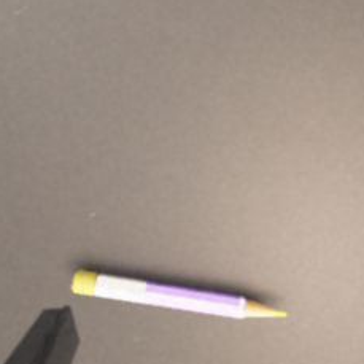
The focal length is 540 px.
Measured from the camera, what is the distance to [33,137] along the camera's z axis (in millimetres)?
221

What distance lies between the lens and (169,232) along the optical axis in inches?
9.45

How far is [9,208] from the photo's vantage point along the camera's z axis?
0.794 ft

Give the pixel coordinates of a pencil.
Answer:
(169,296)

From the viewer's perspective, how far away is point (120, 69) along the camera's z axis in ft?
0.657

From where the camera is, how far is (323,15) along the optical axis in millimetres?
179

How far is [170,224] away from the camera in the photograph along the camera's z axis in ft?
0.779
